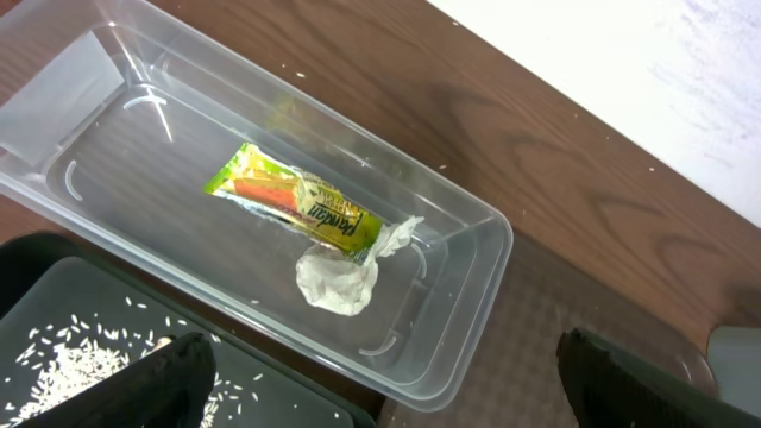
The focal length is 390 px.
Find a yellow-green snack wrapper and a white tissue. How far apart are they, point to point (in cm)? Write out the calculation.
Yellow-green snack wrapper: at (281, 192), depth ~ 30.0 cm
White tissue: at (337, 283), depth ~ 28.6 cm
Gap across the image ~ 8.2 cm
Depth gap = 30.0 - 28.6 = 1.4 cm
Distance = sqrt(gap across the image**2 + depth gap**2) = sqrt(8.2**2 + 1.4**2) = 8.3 cm
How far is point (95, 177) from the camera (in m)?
0.290
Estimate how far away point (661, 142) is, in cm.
44.0
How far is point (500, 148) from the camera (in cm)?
40.1
